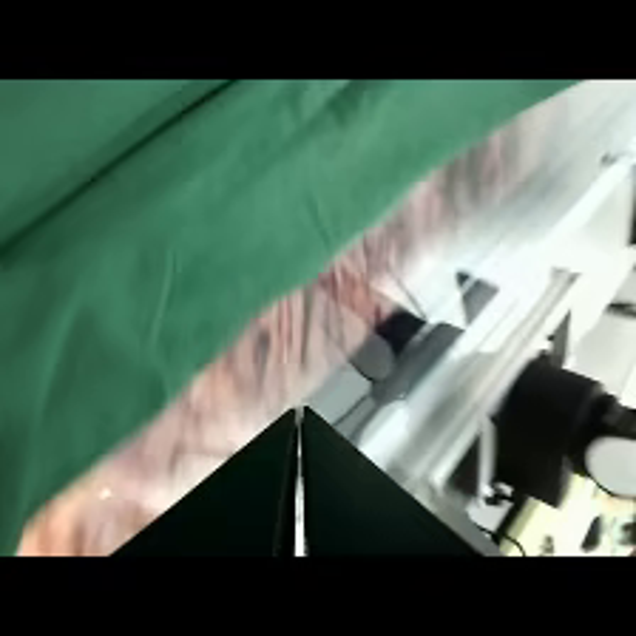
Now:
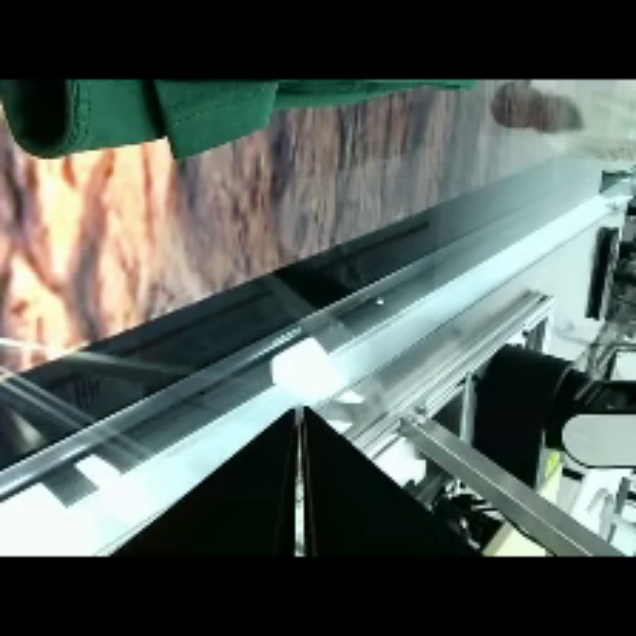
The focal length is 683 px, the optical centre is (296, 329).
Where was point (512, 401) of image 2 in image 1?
[532, 435]
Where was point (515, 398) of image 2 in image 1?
[534, 433]
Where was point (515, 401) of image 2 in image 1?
[535, 436]
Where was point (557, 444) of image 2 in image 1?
[582, 469]
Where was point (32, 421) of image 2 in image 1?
out of view
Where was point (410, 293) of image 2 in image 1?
[410, 381]
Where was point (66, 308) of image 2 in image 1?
out of view
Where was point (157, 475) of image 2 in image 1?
out of view
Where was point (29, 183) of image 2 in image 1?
out of view
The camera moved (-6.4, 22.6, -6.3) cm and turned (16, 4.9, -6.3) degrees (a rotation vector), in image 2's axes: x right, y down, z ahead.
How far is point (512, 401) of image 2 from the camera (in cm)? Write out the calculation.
Same point in image 1: (532, 435)
Lens distortion: small
Without the rotation = (532, 435) rotated by (-16, -4.9, 6.3) degrees = (462, 664)
Disparity in y = 664 − 401 = 263 px
Pixels from centre = 664 − 329 = 335 px
Depth = (focal length × move down − pixels from centre × move ahead) / disparity = (683 × 22.6 − 335 × (-6.3)) / 263 = (15435.8 − (-2110.5)) / 263 = 17546.3 / 263 = 66.7 cm
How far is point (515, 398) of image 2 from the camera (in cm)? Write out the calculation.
Same point in image 1: (534, 433)
Lens distortion: small
Without the rotation = (534, 433) rotated by (-16, -4.9, 6.3) degrees = (464, 662)
Disparity in y = 662 − 398 = 264 px
Pixels from centre = 662 − 329 = 333 px
Depth = (focal length × move down − pixels from centre × move ahead) / disparity = (683 × 22.6 − 333 × (-6.3)) / 264 = (15435.8 − (-2097.9)) / 264 = 17533.7 / 264 = 66.4 cm
